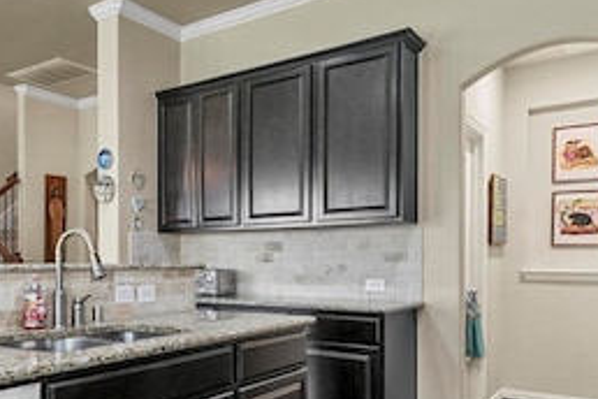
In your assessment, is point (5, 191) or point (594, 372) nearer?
point (594, 372)

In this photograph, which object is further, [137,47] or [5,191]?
[5,191]

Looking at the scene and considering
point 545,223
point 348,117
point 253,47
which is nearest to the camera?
point 348,117

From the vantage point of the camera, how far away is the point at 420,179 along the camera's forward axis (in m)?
4.13

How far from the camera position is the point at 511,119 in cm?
587

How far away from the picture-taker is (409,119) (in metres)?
3.95

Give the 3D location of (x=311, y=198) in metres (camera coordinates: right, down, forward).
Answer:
(0.04, 0.00, 4.11)

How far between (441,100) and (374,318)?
143cm

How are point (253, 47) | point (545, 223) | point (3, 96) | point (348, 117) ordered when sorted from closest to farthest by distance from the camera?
1. point (348, 117)
2. point (253, 47)
3. point (545, 223)
4. point (3, 96)

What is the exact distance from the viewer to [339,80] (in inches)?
161

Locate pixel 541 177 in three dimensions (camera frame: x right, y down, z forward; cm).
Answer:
(180, -14, 576)

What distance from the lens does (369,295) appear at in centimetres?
430

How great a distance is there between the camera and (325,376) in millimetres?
3728

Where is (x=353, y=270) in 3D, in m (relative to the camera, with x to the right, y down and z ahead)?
(0.31, 0.48, 4.36)

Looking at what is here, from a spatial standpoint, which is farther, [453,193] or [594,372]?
[594,372]

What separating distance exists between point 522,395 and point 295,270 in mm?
2231

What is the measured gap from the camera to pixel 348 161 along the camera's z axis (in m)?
4.03

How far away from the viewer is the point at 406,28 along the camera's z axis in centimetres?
408

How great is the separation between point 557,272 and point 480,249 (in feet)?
2.67

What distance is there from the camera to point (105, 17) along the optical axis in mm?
4458

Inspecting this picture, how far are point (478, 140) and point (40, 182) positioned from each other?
4.23 meters

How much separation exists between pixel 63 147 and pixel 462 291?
4.67m

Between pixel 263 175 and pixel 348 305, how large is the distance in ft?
3.38
